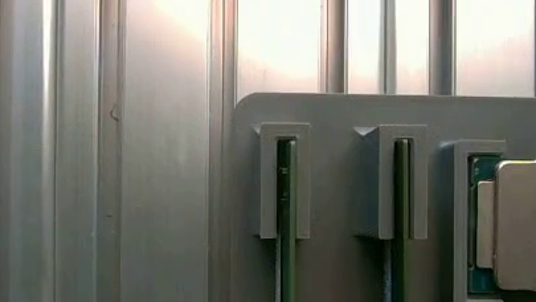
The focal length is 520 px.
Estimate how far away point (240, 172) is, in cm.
18.5
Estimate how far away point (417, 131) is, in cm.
16.0
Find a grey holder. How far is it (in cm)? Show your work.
Location: (375, 196)
Opposite edges: (391, 125), (391, 237)
Apparent size = 237 - 125 = 112 px
Real size ≈ 3.5 cm
Depth = focal length × real size / apparent size = 520 × 3.5 / 112 = 16.2 cm
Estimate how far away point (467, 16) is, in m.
0.192
